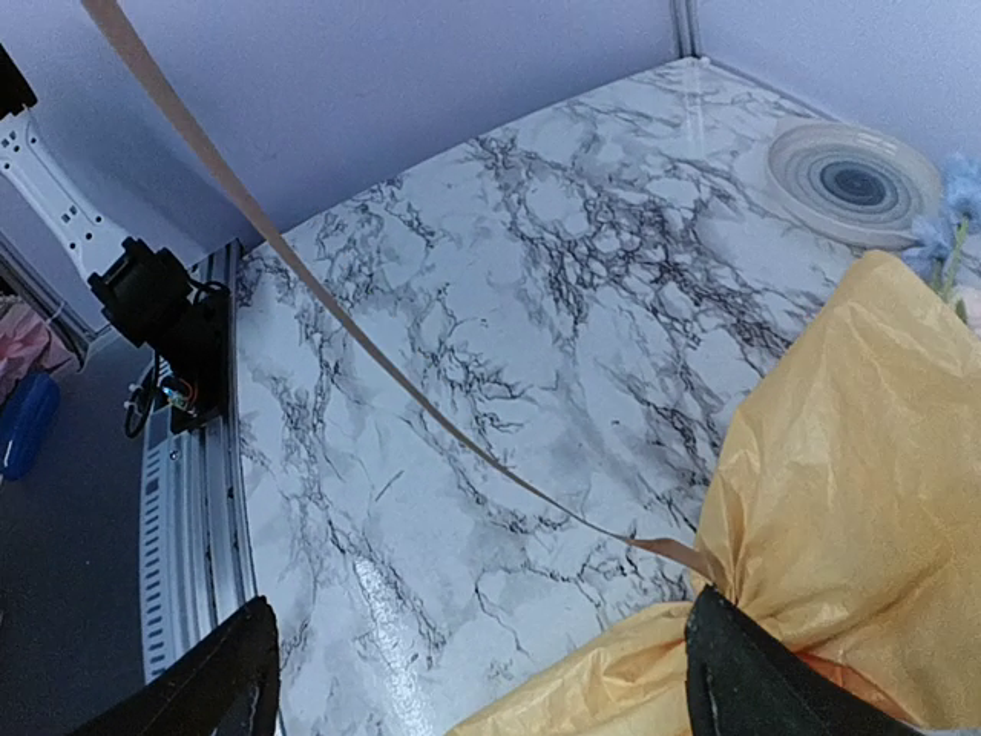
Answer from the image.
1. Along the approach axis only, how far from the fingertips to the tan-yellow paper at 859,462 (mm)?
I'd say 83 mm.
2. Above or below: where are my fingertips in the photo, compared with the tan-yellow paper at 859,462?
The fingertips appear below the tan-yellow paper at 859,462 in the photo.
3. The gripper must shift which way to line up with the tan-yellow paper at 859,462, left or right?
Right, that's it.
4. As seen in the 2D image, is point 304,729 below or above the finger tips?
In the 2D image, point 304,729 is below the finger tips.
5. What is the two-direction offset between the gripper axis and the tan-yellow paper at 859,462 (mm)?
You'd move 162 mm to the right and 30 mm down.
